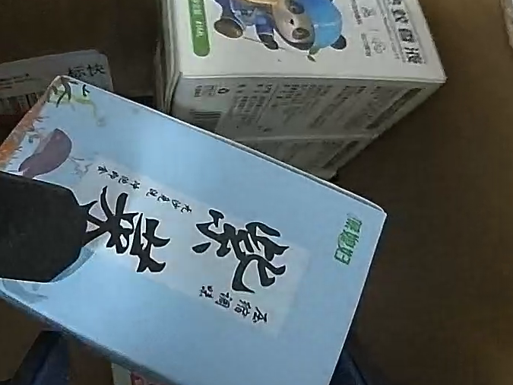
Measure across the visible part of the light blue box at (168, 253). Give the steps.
Actual span ≈ 5.9 cm
Opposite edges: (121, 364), (219, 137)
Span in the image = √((219 − 121)² + (364 − 137)²) = 247 px
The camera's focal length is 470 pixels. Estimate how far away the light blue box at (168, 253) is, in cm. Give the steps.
Distance = focal length × actual span ÷ span in the image = 470 × 5.9 ÷ 247 = 11.2 cm
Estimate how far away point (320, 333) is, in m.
0.103
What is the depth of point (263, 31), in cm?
12.3
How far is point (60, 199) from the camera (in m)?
0.094
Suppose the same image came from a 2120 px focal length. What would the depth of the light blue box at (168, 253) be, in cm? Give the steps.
Distance = focal length × actual span ÷ span in the image = 2120 × 5.9 ÷ 247 = 50.6 cm
